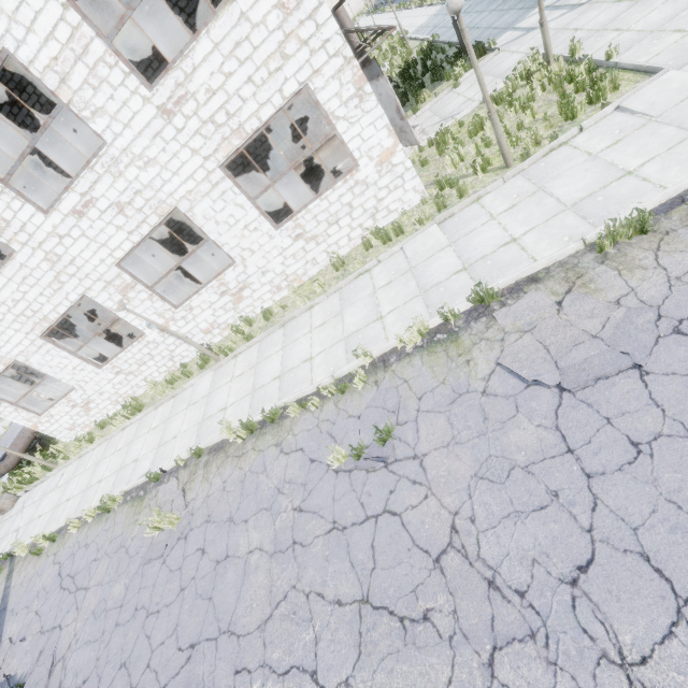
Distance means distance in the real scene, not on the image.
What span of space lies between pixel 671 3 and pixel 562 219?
23.1ft

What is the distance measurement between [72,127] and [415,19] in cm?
2613

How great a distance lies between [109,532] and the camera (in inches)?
363

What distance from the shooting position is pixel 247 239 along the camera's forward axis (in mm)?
9953

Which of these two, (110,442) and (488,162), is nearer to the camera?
(488,162)

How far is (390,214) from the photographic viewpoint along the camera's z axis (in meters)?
9.78

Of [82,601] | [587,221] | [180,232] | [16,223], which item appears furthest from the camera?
[180,232]

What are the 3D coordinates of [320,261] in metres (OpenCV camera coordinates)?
(-0.71, -2.54, 10.62)

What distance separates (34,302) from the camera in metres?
10.8

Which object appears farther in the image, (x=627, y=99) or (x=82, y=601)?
(x=82, y=601)

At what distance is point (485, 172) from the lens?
8469 millimetres

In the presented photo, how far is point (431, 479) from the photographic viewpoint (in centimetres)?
483

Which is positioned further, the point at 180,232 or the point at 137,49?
the point at 180,232

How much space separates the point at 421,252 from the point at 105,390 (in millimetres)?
13356

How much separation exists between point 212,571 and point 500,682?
4981 millimetres

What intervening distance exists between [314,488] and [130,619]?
189 inches

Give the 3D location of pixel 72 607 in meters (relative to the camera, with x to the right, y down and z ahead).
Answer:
(-6.47, 6.29, 8.20)

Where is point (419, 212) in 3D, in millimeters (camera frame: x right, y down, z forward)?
(2050, -3562, 9305)

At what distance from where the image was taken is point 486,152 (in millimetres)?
8570

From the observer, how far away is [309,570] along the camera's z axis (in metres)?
5.14

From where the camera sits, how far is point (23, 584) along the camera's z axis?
34.4 ft

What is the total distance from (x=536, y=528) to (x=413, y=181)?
27.5ft

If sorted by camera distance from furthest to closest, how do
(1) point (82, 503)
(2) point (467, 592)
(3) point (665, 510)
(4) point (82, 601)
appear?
(1) point (82, 503) → (4) point (82, 601) → (2) point (467, 592) → (3) point (665, 510)
